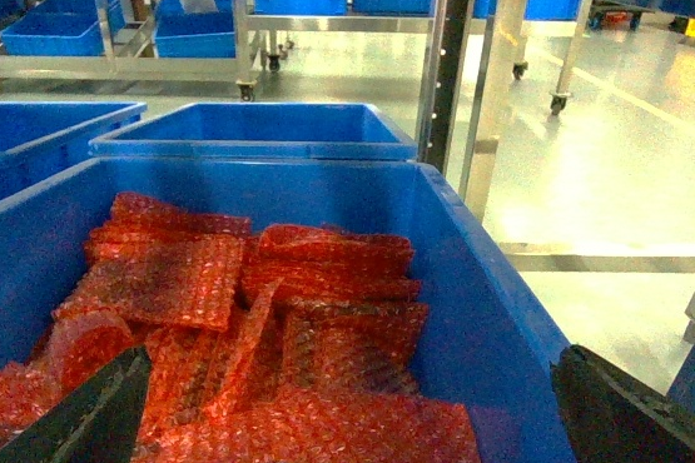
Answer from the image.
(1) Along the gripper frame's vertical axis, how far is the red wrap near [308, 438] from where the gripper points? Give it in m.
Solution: down by 0.133
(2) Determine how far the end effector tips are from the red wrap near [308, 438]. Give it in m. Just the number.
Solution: 0.161
